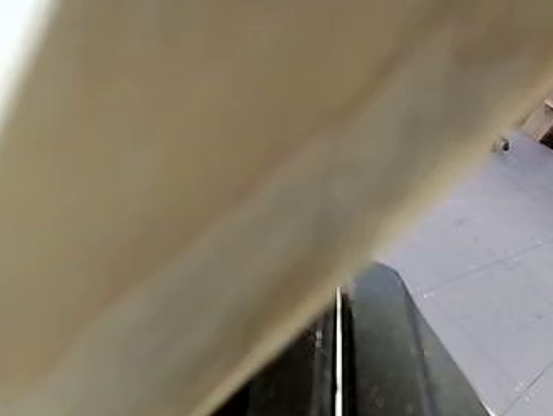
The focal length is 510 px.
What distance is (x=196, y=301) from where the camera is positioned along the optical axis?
2.60 inches

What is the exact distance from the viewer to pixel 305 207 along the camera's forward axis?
61 mm

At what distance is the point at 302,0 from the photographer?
0.054 meters

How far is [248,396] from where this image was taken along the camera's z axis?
0.065 m

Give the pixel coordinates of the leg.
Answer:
(310, 89)

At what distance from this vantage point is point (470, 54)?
0.053m

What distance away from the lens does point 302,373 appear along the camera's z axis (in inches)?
2.63

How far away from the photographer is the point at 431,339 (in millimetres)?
70

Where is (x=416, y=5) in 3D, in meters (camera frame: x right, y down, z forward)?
(0.014, -0.021, 0.052)

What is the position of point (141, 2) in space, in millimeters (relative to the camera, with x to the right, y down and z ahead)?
(-15, -23, 61)

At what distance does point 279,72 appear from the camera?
0.056 m
